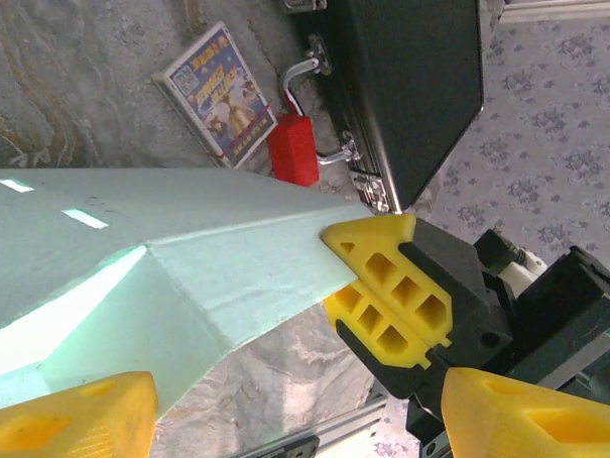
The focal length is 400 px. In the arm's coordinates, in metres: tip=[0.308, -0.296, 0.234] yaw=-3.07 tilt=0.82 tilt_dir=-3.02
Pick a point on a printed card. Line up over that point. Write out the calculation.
Printed card: at (217, 91)
Where the gripper would land: (27, 204)
Gap right in the image ≈ 0.126 m
Gap up in the image ≈ 0.058 m
Image right, in the arm's axes = (cos(yaw), sin(yaw)) = (cos(-3.07), sin(-3.07)) = (-0.997, -0.072)
Image up, in the arm's axes = (-sin(yaw), cos(yaw)) = (0.072, -0.997)
Move = gap right × image right + gap up × image up = 0.126 × (-0.997, -0.072) + 0.058 × (0.072, -0.997) = (-0.121, -0.067) m
New position = tip + move = (0.308, -0.296) + (-0.121, -0.067) = (0.187, -0.363) m
Distance to move = √((-0.121)² + (-0.067)²) = 0.138 m
Lined up before the move (within 0.02 m)? 0.138 ≥ 0.02, so no
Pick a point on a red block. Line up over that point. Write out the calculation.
Red block: at (295, 149)
Where the gripper would land: (27, 204)
Gap right in the image ≈ 0.193 m
Gap up in the image ≈ 0.009 m
Image right, in the arm's axes = (cos(yaw), sin(yaw)) = (cos(-3.07), sin(-3.07)) = (-0.997, -0.072)
Image up, in the arm's axes = (-sin(yaw), cos(yaw)) = (0.072, -0.997)
Move = gap right × image right + gap up × image up = 0.193 × (-0.997, -0.072) + 0.009 × (0.072, -0.997) = (-0.192, -0.023) m
New position = tip + move = (0.308, -0.296) + (-0.192, -0.023) = (0.116, -0.319) m
Distance to move = √((-0.192)² + (-0.023)²) = 0.193 m
Lined up before the move (within 0.02 m)? 0.193 ≥ 0.02, so no
